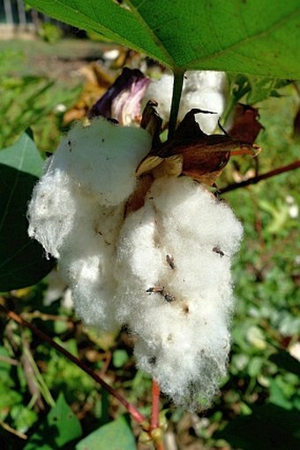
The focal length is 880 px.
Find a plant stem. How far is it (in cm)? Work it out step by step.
Position in the image: (176, 102)
Edges: (169, 139), (180, 70)
Apparent span = √((180 - 169)² + (139 - 70)²) = 70 px
Real span ≈ 2.1 cm
Distance = focal length · real span / apparent span = 880 · 2.1 / 70 = 26.4 cm
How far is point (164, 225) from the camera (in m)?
0.279
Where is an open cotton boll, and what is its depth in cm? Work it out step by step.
Position in the image: (178, 286)
Edges: (175, 179), (185, 407)
Apparent span = √((185 - 175)² + (407 - 179)²) = 228 px
Real span ≈ 7.2 cm
Distance = focal length · real span / apparent span = 880 · 7.2 / 228 = 27.8 cm
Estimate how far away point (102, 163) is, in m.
0.272
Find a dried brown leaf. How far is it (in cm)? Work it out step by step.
Position in the image: (193, 153)
Edges: (141, 161), (256, 146)
Apparent span = √((256 - 141)² + (161 - 146)²) = 116 px
Real span ≈ 3.4 cm
Distance = focal length · real span / apparent span = 880 · 3.4 / 116 = 25.8 cm
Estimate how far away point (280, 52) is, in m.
0.234
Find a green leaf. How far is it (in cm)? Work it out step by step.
Position in the image: (56, 428)
Edges: (35, 449), (72, 412)
Apparent span = √((72 - 35)² + (449 - 412)²) = 52 px
Real span ≈ 2.5 cm
Distance = focal length · real span / apparent span = 880 · 2.5 / 52 = 42.3 cm
